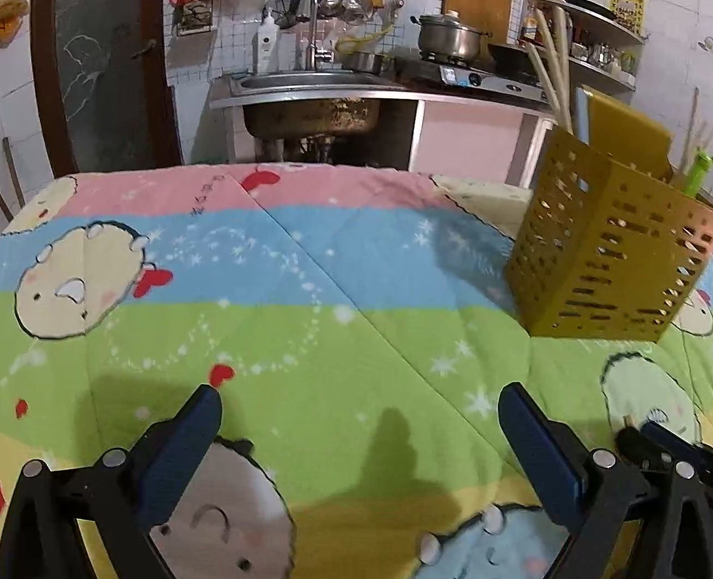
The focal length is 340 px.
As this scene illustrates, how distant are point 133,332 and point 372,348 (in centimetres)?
15.0

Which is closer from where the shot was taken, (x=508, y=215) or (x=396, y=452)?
(x=396, y=452)

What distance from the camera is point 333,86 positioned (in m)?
0.822

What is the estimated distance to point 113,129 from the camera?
3.451 ft

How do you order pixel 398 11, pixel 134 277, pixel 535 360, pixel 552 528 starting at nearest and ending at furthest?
pixel 552 528 → pixel 535 360 → pixel 134 277 → pixel 398 11

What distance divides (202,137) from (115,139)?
0.414 m

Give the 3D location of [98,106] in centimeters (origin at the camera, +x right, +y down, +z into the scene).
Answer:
(-107.9, -76.9, 95.0)

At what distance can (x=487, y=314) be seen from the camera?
215 mm

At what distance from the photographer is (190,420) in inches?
3.48

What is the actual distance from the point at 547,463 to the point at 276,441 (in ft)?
0.387

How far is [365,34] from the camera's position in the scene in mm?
1135

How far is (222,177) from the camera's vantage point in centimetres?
32.8

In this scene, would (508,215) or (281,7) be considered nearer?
(508,215)

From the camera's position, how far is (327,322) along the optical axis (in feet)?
0.660

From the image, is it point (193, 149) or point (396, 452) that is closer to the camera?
point (396, 452)

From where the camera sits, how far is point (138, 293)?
203mm

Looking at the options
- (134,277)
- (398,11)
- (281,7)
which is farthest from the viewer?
(398,11)

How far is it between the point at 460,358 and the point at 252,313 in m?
0.128

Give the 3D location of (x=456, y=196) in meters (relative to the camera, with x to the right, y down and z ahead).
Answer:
(0.099, -0.092, 0.318)

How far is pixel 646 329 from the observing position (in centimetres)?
19.9

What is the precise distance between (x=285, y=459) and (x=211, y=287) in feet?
0.414

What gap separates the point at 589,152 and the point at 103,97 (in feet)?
5.219

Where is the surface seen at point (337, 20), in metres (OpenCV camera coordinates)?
(-0.080, -1.086, 1.050)
